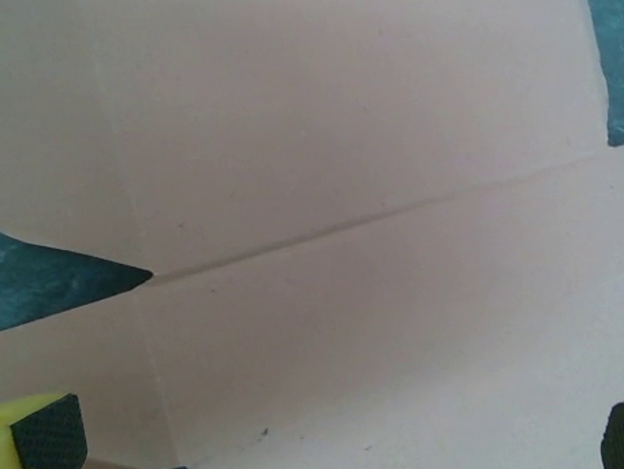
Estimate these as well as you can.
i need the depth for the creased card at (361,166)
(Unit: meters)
0.150m
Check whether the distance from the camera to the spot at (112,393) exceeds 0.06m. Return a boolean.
True
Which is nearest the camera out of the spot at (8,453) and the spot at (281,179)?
The spot at (8,453)
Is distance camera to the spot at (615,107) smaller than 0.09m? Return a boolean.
False
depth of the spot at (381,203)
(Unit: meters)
0.152m
